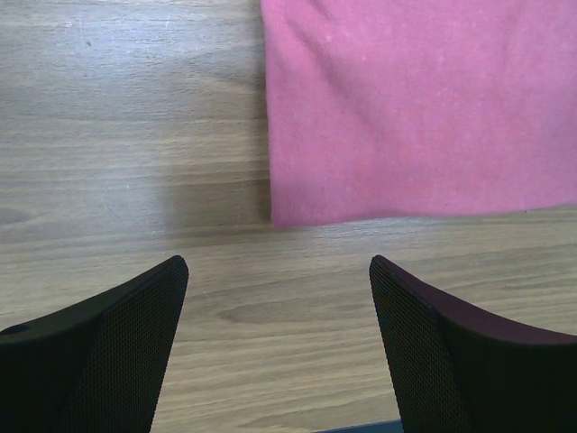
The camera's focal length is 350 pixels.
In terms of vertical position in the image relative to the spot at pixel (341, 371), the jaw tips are further up.
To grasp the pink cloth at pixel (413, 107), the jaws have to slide right.
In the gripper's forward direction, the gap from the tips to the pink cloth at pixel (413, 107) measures 66 mm.
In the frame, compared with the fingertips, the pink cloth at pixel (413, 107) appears higher.
